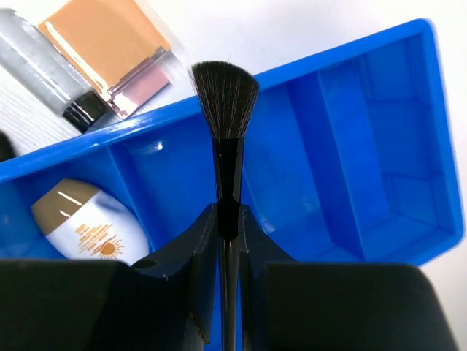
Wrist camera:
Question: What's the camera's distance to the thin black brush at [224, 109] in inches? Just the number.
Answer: 4.8

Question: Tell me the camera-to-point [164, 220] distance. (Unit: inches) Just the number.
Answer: 10.4

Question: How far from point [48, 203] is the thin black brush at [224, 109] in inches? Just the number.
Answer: 6.8

